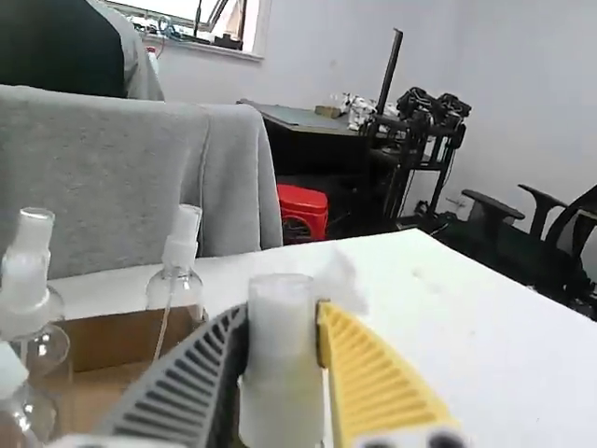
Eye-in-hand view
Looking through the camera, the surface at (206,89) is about 2.36 m away.
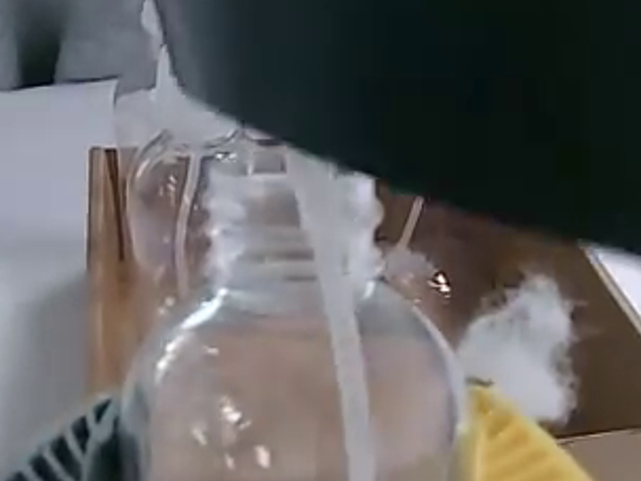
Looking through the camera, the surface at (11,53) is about 0.47 m away.
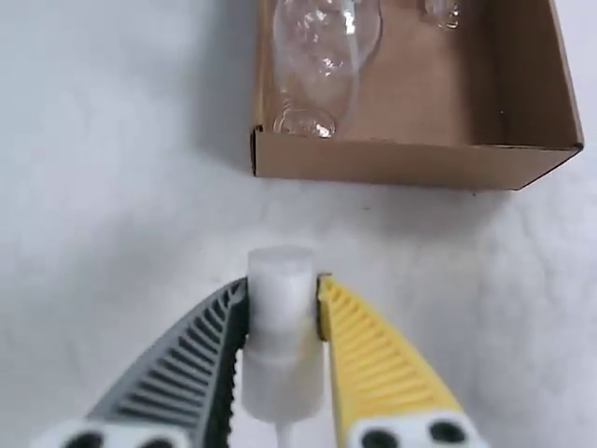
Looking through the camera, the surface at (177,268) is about 0.22 m away.
